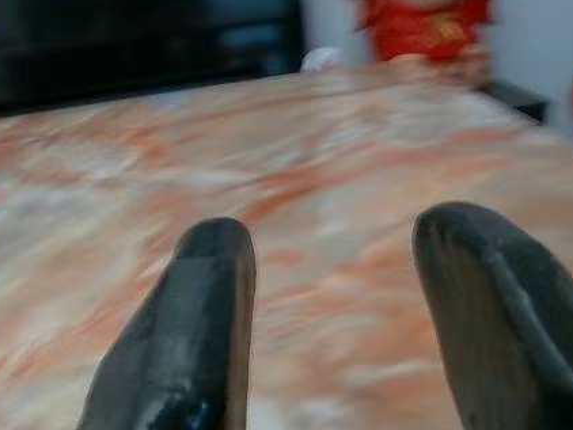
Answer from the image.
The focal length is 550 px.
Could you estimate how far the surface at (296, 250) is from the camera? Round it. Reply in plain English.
The estimated depth of the surface at (296, 250) from the camera is 14 inches.

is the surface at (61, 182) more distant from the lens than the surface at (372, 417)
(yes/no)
Yes

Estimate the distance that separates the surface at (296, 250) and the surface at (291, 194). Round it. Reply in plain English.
Going straight from the surface at (296, 250) to the surface at (291, 194) covers 3 inches.

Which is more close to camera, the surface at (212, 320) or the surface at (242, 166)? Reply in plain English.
In the depth comparison of the surface at (212, 320) and the surface at (242, 166), the closer one is the surface at (212, 320).

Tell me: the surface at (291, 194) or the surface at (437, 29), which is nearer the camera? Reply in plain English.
Of the surface at (291, 194) and the surface at (437, 29), the one in front from the camera's view is the surface at (291, 194).

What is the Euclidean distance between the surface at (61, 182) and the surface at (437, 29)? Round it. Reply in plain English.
The distance of the surface at (61, 182) from the surface at (437, 29) is about 36 inches.

